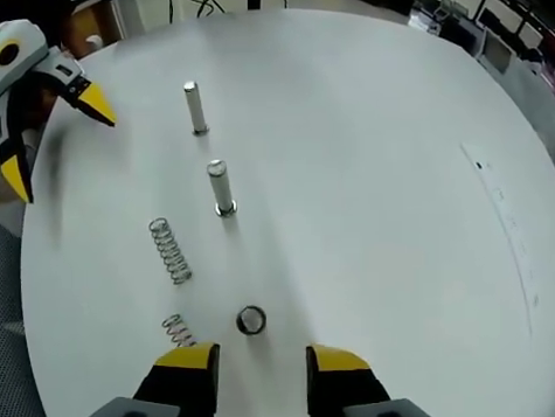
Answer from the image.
(1) Work out how far point (123, 125) is from the camera's viewpoint. Report lengths in centimetres. Roughly is fine. Write numbers in words.
Solution: Twenty-three centimetres.
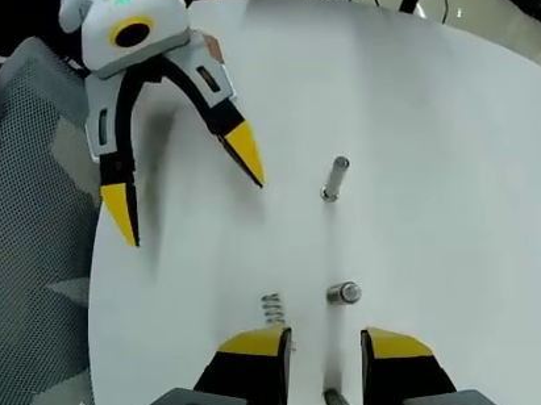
(2) Work out how far point (377, 116) is from the camera's viewpoint. Report lengths in centimetres. Roughly is fine. Write numbers in words.
Solution: Twenty-nine centimetres.
